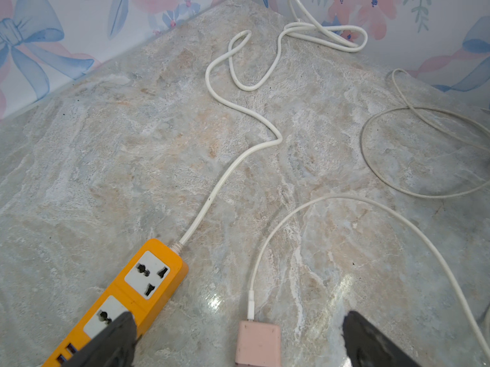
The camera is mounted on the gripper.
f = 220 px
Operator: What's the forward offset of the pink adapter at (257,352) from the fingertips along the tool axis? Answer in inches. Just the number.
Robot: 2.2
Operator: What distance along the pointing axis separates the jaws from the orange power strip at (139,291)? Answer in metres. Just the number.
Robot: 0.089
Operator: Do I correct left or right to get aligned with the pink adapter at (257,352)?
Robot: right
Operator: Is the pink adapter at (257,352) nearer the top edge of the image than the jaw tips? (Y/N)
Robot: N
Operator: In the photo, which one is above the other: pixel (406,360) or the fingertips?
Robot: the fingertips
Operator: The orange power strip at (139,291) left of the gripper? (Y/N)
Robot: Y
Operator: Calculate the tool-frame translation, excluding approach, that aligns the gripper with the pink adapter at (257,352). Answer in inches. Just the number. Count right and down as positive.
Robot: 0.6, 4.8
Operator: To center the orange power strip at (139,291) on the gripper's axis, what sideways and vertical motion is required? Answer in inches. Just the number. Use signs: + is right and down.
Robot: -3.9, 3.4
